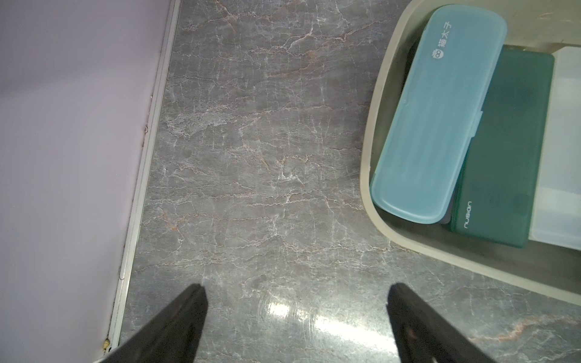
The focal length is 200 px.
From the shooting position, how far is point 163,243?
0.307m

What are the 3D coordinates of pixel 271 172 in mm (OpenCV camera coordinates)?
(-29, -8, 286)

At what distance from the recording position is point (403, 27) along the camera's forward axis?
0.674 ft

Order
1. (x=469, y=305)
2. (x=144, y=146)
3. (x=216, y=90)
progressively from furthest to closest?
(x=144, y=146), (x=216, y=90), (x=469, y=305)

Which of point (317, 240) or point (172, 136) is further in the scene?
point (172, 136)

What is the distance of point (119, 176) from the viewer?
1.107 feet

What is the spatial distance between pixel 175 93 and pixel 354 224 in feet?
1.060

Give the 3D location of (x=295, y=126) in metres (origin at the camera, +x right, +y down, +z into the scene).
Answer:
(0.004, -0.069, 0.284)

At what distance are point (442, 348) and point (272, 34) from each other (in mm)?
349

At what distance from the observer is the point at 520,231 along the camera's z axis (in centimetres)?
20.8

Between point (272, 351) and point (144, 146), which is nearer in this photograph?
point (272, 351)

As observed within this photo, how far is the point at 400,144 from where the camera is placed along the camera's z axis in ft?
0.702

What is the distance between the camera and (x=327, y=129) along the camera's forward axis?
10.91 inches

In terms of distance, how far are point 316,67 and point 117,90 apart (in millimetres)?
306

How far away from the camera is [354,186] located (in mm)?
267

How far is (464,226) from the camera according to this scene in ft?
0.717

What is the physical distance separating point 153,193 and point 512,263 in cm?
47.5

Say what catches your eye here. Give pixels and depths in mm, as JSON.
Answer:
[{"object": "tabletop", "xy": [251, 188], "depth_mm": 289}, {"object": "storage box", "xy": [366, 150], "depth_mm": 205}]
